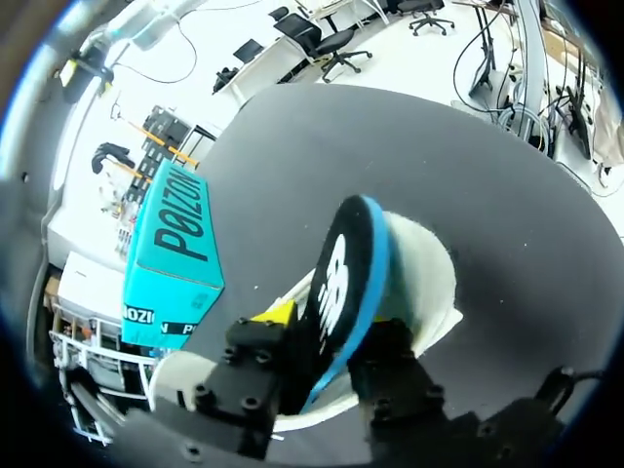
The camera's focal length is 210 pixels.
What's the z-distance of the surface at 399,63 from the camera? [centimetres]
Around 135.5 centimeters.
What's the z-distance of the surface at 438,368 from the camera? [centimetres]
Around 11.7 centimeters.
What's the z-distance of the surface at 240,73 from the camera? [centimetres]
Around 176.6 centimeters.
What's the z-distance of the surface at 192,350 from the camera? [centimetres]
Around 31.7 centimeters.
What's the z-distance of the surface at 294,130 from the camera? [centimetres]
Around 35.9 centimeters.
What's the z-distance of the surface at 289,281 from the camera? [centimetres]
Around 23.7 centimeters.
Give me the depth of the surface at 165,226. [centimetres]
Around 28.9 centimeters.
